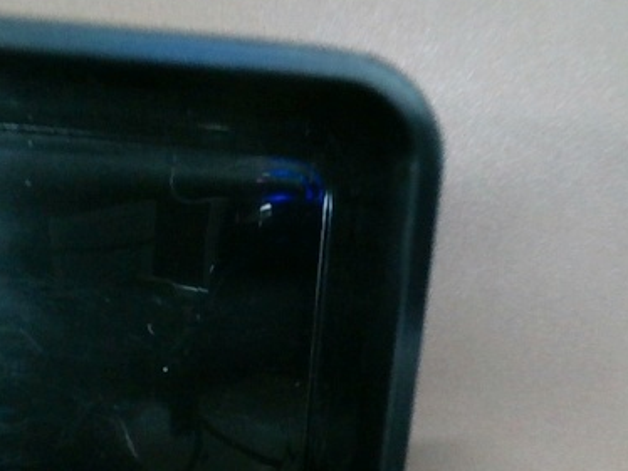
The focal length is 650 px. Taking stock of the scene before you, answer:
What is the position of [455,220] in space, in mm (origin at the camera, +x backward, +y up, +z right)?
(-177, 4, 38)

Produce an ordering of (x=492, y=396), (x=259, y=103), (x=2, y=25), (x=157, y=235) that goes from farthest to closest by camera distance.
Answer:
(x=492, y=396), (x=157, y=235), (x=259, y=103), (x=2, y=25)

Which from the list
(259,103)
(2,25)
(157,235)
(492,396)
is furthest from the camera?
(492,396)

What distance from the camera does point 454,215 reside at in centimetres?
17.6

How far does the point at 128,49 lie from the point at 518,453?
154 mm

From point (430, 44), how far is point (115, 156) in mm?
85

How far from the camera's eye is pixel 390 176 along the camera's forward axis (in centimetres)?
10.5

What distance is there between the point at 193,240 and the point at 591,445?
128 millimetres

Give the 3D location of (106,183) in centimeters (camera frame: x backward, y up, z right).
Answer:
(-15.9, 1.2, -5.0)

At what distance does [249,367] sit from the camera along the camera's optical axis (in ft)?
0.546

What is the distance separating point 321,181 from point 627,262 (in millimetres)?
90

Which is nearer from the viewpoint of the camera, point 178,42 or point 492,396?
point 178,42

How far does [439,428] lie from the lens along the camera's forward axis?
181 millimetres

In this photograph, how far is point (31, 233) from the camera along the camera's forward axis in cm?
16.1

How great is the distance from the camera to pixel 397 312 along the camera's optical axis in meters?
0.104

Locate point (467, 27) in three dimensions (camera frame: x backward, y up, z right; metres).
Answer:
(-0.173, 0.053, 0.040)

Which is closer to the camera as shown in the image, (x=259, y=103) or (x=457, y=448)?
(x=259, y=103)

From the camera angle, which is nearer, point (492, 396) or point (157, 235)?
point (157, 235)

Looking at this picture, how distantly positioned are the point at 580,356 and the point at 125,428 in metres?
0.127

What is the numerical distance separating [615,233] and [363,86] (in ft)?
0.380

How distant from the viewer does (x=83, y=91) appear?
11.8 centimetres

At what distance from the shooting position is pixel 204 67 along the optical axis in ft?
0.293

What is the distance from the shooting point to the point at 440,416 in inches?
7.13
